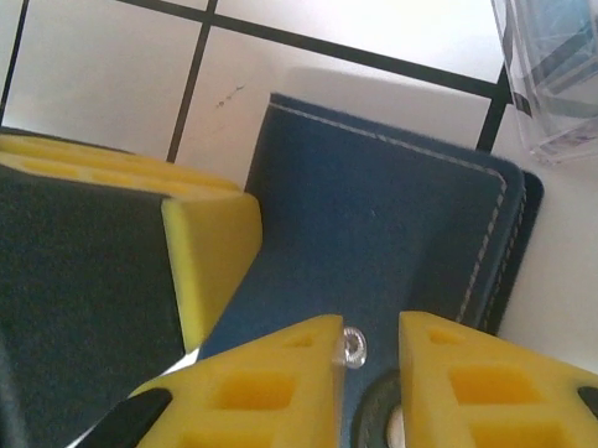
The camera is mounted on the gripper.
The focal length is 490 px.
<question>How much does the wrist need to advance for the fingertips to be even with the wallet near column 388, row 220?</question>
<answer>35 millimeters.</answer>
